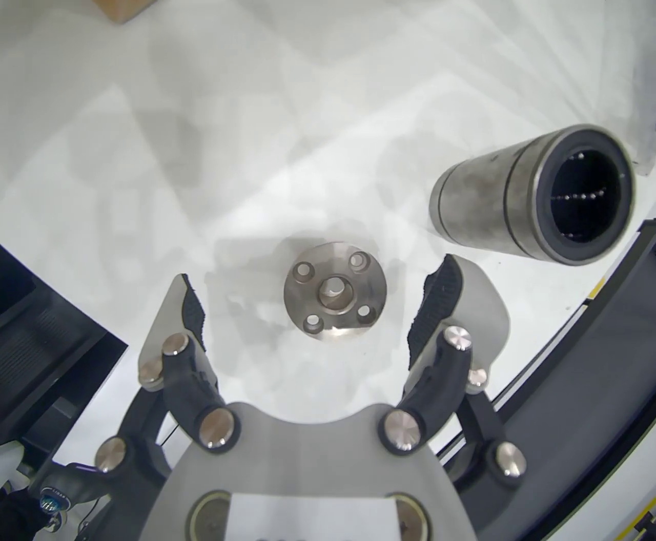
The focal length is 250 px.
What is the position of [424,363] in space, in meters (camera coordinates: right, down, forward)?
(0.034, 0.032, 0.077)

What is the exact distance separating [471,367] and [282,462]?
62mm

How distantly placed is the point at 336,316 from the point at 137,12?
197mm

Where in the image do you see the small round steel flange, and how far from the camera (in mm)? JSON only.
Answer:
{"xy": [331, 293], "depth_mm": 120}

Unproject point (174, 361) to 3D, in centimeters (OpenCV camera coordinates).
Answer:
(-4.5, 3.0, 7.6)

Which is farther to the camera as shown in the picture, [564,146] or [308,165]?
[308,165]

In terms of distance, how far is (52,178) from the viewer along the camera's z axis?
5.43 inches

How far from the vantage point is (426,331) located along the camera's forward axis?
0.090 m

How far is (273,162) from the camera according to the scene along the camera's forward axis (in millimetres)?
143

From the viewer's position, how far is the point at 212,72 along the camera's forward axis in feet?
0.433

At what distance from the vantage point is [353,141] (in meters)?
0.142

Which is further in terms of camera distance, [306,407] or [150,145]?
[306,407]

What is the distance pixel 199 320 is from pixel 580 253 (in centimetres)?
15.3

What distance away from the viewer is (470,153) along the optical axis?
0.146m

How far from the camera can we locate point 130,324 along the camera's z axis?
157 millimetres

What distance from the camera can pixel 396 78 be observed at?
0.447 feet

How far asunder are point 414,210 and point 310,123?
0.082m
